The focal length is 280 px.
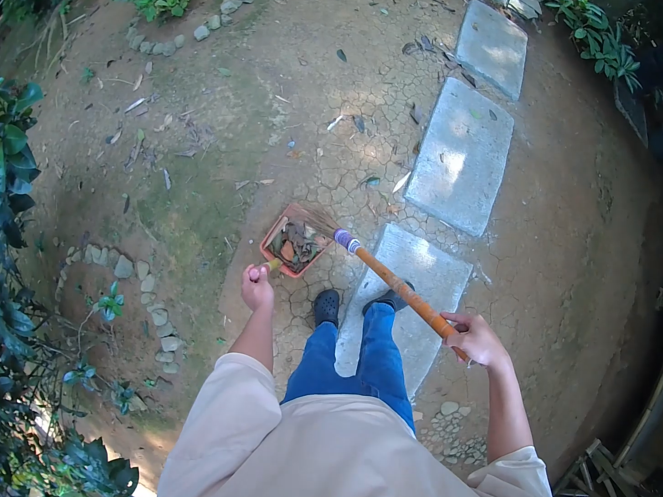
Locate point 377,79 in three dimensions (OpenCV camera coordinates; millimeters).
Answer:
(240, -946, 1346)

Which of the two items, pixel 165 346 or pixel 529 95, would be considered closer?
pixel 165 346

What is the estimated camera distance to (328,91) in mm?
1327

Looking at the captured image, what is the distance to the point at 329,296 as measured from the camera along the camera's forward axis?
1316 mm

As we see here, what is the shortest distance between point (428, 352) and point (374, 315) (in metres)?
0.46

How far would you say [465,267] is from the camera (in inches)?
53.39

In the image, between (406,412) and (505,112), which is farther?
(505,112)

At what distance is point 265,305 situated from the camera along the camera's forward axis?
1.876 feet

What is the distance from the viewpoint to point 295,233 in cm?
127.6

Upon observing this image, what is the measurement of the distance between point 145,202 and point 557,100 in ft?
9.68

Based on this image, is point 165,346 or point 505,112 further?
point 505,112

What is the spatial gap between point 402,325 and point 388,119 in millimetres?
1073

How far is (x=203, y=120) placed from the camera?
1.26 meters

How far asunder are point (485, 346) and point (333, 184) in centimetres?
109.3

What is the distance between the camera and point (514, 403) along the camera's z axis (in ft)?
1.08

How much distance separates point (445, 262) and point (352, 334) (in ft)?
1.94

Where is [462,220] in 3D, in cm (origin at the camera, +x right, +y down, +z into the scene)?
(67.9, -15.0, 134.9)

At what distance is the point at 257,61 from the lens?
125.4cm

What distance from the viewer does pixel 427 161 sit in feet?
4.37

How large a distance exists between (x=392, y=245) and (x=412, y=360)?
0.61 metres

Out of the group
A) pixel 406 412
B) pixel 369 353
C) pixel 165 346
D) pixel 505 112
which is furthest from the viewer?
pixel 505 112

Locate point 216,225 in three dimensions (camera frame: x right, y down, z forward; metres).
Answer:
(-0.557, -0.115, 1.274)

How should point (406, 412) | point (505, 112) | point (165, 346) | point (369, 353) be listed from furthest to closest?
point (505, 112) → point (165, 346) → point (369, 353) → point (406, 412)
